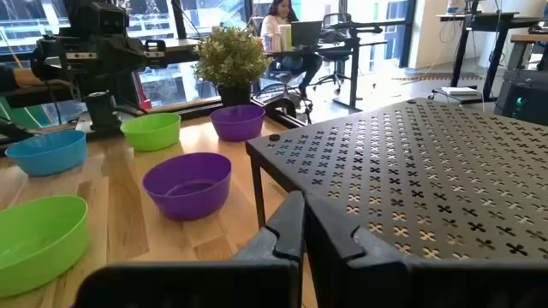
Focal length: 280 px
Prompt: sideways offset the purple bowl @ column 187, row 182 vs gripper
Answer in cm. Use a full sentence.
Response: The lateral move that lines the hand up with the purple bowl @ column 187, row 182 is 15.5cm to the left.

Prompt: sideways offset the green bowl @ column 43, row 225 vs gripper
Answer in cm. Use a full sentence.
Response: The lateral move that lines the hand up with the green bowl @ column 43, row 225 is 30.4cm to the left.

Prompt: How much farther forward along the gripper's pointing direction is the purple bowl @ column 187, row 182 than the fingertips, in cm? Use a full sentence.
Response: In the gripper's forward direction, the gap from the tips to the purple bowl @ column 187, row 182 measures 29.2cm.

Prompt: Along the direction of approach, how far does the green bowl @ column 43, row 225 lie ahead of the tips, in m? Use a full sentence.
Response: Looking down the gripper's axis, the fingertips are behind the green bowl @ column 43, row 225 by 0.190m.

